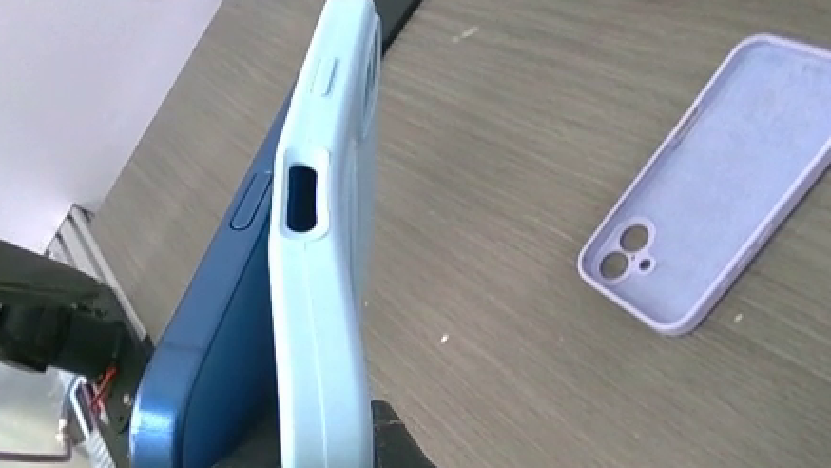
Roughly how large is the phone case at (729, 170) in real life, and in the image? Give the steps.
Real size ≈ 15.4 cm
Endpoints: (619, 305), (826, 52)
Size in pixels = √((826 − 619)² + (305 − 52)²) = 327 px
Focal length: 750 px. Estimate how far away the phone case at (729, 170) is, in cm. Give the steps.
Distance from the camera = focal length × real size / size in pixels = 750 × 15.4 / 327 = 35.3 cm
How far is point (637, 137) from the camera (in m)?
0.419
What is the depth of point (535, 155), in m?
0.467
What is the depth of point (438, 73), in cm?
55.7
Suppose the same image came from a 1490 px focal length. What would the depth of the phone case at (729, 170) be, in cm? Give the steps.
Distance from the camera = focal length × real size / size in pixels = 1490 × 15.4 / 327 = 70.2 cm
